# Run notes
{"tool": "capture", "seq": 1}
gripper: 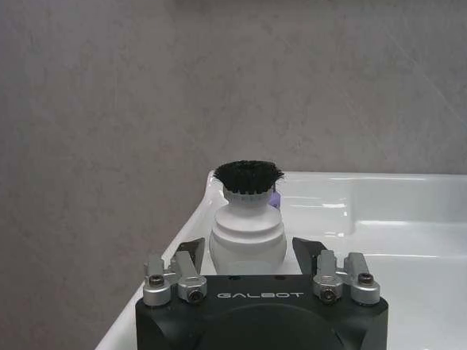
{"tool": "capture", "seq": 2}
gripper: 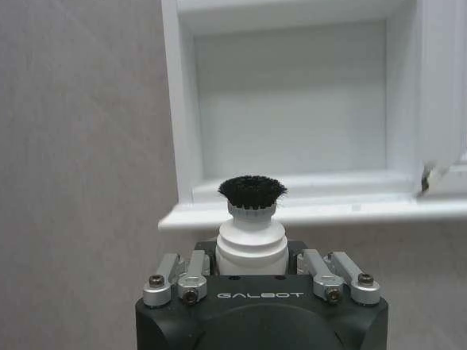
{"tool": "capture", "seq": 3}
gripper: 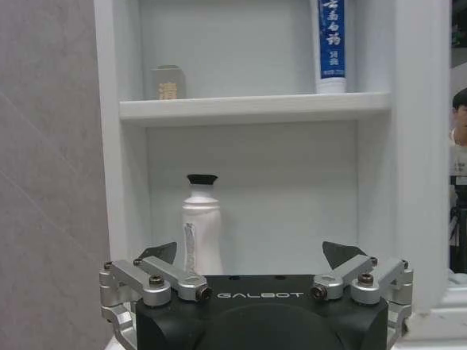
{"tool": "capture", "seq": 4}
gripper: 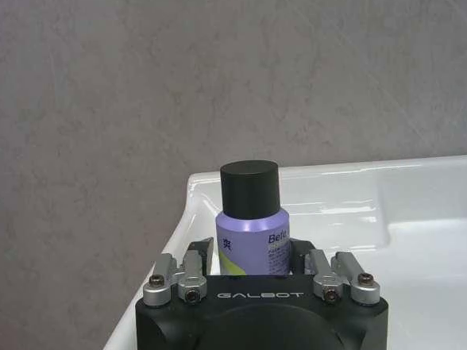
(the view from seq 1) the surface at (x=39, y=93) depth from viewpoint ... 52.0 centimetres
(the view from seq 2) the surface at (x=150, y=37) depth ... 48.3 centimetres
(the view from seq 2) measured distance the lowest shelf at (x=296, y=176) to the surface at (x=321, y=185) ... 5.5 centimetres
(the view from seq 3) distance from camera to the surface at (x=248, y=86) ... 39.4 centimetres
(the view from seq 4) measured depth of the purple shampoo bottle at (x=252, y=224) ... 17.6 centimetres
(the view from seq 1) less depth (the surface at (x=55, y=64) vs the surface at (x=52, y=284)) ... The surface at (x=55, y=64)
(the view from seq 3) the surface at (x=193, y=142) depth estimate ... 40.1 centimetres
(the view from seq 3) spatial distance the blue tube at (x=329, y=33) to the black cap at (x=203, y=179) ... 21.1 centimetres
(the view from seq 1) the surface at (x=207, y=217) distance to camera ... 40.2 centimetres
